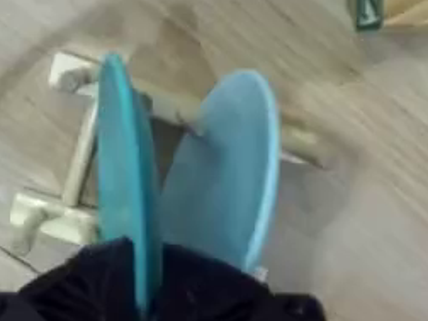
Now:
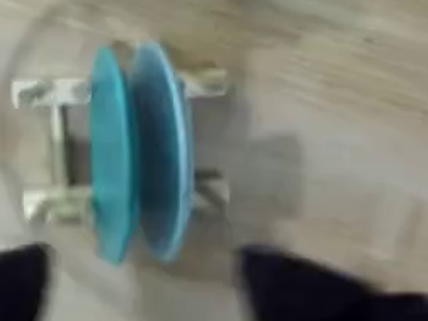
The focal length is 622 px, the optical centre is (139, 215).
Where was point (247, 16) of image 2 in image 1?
[380, 85]
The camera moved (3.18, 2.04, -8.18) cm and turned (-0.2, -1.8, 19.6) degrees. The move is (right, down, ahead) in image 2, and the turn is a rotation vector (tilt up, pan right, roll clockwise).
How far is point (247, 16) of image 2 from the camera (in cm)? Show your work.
Match in image 1: (380, 85)
Lens distortion: small
Without the rotation = (380, 85) rotated by (0.2, 1.8, -19.6) degrees = (344, 4)
Disparity in x = 344 − 247 = 97 px
Pixels from centre = 344 − 139 = 205 px
Depth = (focal length × move right − pixels from centre × move ahead) ÷ disparity = (622 × 3.18 − 205 × (-8.18)) ÷ 97 = (1977.96 − (-1676.9)) ÷ 97 = 3654.86 ÷ 97 = 37.7 cm
